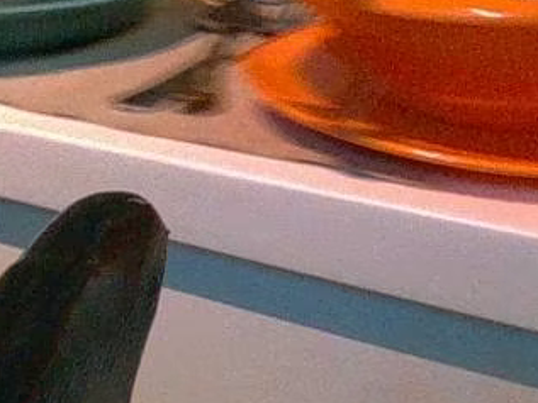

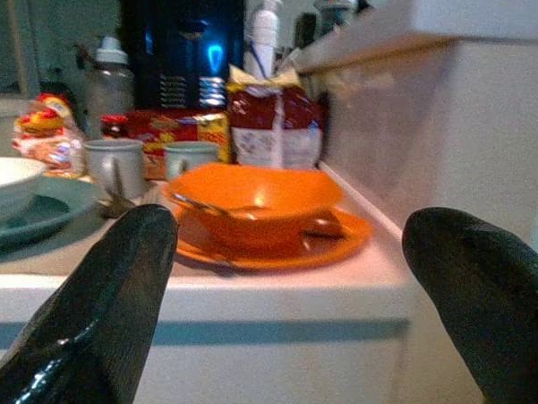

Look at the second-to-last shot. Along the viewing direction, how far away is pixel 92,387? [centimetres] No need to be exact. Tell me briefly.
About 8 centimeters from the camera.

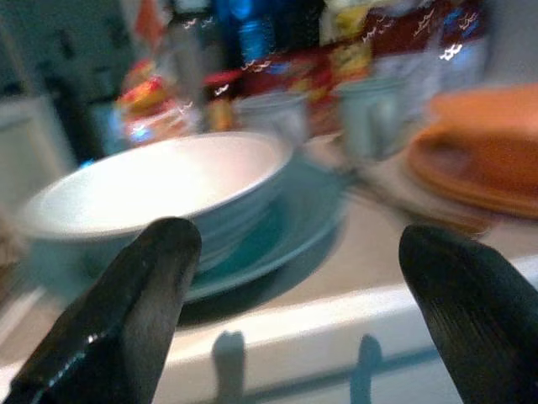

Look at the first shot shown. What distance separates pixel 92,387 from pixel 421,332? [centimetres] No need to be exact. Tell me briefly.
~18 centimeters

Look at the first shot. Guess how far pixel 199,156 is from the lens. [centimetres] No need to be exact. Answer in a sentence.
I'd estimate 24 centimeters.

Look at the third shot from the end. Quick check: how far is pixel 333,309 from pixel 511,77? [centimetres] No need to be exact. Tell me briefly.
~11 centimeters

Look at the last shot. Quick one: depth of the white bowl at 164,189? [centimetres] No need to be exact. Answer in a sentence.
I'd estimate 28 centimeters.

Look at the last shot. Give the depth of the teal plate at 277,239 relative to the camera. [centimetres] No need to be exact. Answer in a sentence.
The camera is 24 centimeters from the teal plate at 277,239.

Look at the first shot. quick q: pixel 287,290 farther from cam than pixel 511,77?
yep

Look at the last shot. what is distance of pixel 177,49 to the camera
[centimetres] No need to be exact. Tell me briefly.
54 centimeters from the camera.

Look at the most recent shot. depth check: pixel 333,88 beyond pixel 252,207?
yep

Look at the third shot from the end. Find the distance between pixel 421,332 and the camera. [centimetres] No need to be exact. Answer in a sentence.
I'd estimate 24 centimeters.

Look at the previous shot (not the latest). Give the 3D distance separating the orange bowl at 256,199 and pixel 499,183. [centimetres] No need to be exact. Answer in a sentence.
It comes to 25 centimeters.

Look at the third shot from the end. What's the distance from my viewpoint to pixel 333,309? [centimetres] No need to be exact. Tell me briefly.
About 25 centimeters.

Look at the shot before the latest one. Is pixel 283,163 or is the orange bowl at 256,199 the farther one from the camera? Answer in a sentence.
The more distant is pixel 283,163.

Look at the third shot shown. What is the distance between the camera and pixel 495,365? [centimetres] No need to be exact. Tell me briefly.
Maybe 6 centimeters.

